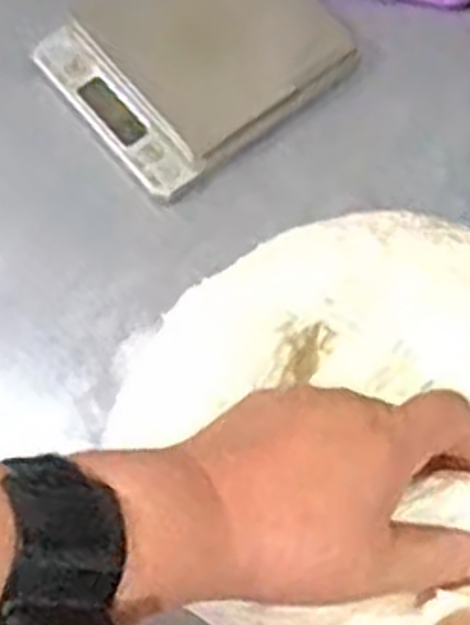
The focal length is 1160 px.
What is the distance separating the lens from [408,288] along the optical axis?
47.2 centimetres

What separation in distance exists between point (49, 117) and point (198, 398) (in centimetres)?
19.2

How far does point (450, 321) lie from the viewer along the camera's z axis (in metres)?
0.46

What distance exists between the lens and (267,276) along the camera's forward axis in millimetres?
498

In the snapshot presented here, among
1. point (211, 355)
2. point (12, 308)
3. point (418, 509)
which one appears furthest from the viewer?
point (12, 308)

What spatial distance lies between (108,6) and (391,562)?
338 millimetres

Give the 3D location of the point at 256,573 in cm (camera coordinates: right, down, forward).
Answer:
(0.7, 8.5, 37.1)

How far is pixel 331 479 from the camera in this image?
378mm

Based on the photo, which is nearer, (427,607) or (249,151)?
(427,607)

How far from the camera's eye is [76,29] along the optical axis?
577 mm

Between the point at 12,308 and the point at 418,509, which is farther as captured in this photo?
the point at 12,308

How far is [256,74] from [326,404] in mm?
225

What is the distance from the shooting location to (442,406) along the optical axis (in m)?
0.42

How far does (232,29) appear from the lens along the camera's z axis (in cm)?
58.3

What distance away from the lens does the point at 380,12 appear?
596mm

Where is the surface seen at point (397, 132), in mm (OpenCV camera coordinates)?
(78, -85, 567)

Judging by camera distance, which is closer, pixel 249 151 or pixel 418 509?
pixel 418 509

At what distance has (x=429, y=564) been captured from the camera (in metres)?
0.40

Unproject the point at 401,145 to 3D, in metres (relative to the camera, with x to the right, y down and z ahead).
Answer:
(0.079, -0.079, 0.566)

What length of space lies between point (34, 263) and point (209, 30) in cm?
14.5

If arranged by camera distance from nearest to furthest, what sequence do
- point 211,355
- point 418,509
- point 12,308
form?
point 418,509 → point 211,355 → point 12,308

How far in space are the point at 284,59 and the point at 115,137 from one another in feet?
0.29

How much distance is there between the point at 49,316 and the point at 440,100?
0.21 metres
